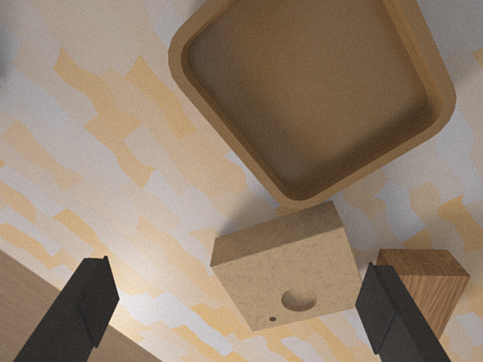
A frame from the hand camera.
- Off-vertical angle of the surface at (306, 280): 90 degrees
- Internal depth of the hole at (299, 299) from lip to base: 0.4 cm
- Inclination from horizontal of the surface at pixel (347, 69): 0 degrees
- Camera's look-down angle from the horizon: 62 degrees
